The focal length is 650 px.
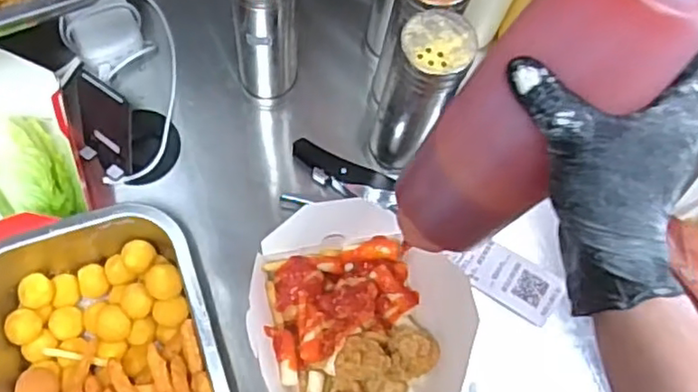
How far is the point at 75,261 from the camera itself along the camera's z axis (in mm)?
621

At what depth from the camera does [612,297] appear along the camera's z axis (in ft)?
1.230

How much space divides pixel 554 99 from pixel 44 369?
488mm

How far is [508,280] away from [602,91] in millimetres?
339

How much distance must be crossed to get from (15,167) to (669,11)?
557mm

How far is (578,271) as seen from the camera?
39.4cm

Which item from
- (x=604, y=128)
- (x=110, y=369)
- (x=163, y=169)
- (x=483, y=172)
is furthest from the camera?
(x=163, y=169)

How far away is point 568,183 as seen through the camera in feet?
1.248

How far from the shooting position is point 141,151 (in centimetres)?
68.9

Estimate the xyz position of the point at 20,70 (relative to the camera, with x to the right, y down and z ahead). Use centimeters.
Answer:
(-35.2, -13.5, 65.5)

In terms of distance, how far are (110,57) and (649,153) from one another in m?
0.557

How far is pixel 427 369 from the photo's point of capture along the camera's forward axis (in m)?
0.583

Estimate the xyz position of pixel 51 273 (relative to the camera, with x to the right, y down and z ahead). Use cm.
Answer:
(-30.2, 7.8, 61.7)

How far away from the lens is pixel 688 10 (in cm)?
35.7

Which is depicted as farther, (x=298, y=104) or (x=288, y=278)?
(x=298, y=104)

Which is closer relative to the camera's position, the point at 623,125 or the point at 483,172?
the point at 623,125

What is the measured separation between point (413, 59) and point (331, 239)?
0.185 meters

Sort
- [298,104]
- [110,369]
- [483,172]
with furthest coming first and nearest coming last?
[298,104] > [110,369] > [483,172]

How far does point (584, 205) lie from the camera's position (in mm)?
377

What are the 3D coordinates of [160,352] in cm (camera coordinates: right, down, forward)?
(-18.0, 14.9, 58.7)

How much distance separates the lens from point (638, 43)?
1.189 ft

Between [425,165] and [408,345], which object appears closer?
[425,165]

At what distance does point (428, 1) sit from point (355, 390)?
1.125 ft
